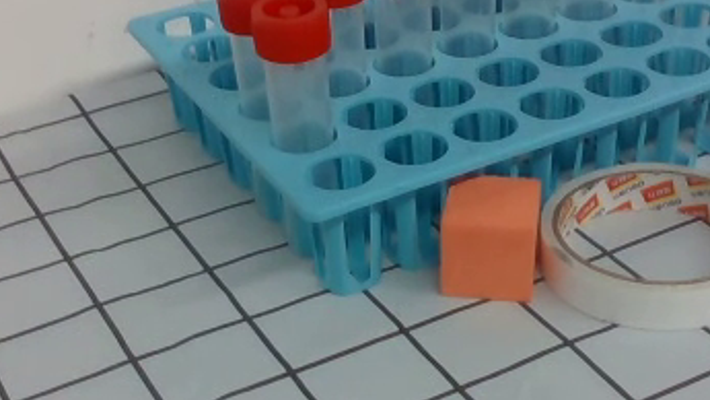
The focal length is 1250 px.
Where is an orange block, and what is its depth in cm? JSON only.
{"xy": [490, 215], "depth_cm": 47.9}
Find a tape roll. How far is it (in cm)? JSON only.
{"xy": [659, 306], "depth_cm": 47.2}
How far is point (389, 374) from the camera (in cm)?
46.1
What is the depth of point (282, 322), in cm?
48.9
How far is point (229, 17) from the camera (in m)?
0.493
